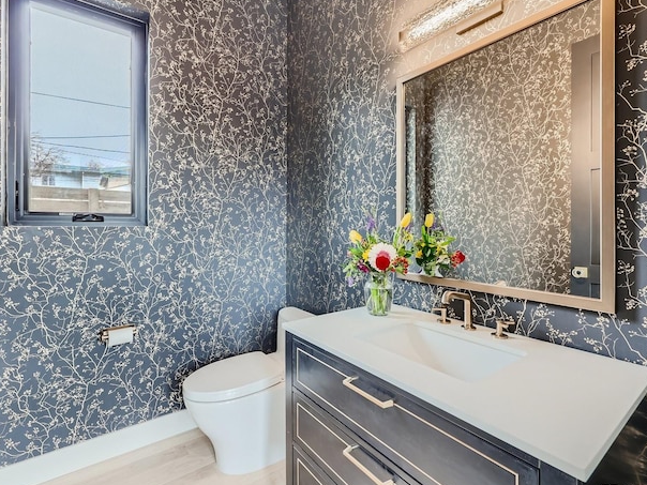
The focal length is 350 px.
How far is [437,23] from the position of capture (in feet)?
4.50

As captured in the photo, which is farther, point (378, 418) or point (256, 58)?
point (256, 58)

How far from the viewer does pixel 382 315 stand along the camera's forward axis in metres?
1.42

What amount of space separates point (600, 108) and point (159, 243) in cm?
195

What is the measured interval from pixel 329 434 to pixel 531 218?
3.13 ft

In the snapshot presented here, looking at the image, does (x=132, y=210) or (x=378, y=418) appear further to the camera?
(x=132, y=210)

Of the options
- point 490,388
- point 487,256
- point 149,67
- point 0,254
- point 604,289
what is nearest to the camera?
point 490,388

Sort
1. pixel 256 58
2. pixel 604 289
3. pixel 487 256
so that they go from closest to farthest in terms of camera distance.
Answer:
pixel 604 289 → pixel 487 256 → pixel 256 58

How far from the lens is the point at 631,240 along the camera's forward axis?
916mm

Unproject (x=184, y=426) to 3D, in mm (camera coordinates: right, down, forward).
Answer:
(-791, 1052, 2010)

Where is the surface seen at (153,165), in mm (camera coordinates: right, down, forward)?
(-907, -413, 1883)

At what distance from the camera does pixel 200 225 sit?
2.04m

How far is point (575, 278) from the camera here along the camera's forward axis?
101 cm

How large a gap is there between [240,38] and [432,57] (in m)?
1.28

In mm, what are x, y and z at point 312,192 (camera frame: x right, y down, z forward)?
(-66, -301, 2094)

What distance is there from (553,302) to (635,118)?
0.54 m

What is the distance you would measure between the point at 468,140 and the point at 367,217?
58cm

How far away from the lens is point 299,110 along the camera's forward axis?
7.21ft

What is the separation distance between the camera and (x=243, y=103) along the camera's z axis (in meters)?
2.16

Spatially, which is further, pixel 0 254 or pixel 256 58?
pixel 256 58

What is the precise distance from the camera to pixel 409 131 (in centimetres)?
151

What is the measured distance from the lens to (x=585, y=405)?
713 mm

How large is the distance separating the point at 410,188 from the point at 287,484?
129 cm
